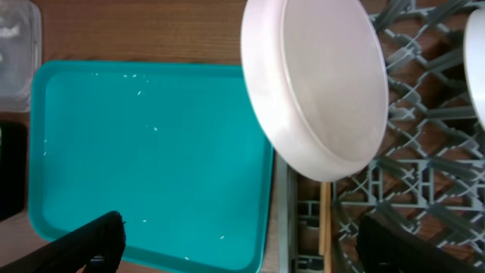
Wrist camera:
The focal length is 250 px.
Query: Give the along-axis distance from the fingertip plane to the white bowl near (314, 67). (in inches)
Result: about 4.1 inches
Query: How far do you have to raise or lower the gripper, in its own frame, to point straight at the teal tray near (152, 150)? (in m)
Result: 0.106 metres down
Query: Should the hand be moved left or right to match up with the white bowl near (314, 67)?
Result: right
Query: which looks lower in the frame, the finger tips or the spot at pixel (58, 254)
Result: the spot at pixel (58, 254)
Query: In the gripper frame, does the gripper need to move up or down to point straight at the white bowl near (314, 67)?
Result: up
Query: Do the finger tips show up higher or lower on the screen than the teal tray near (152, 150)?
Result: lower
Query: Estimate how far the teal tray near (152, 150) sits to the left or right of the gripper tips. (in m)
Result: 0.136 metres to the left
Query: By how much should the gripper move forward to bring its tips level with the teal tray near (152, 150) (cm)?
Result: about 25.9 centimetres
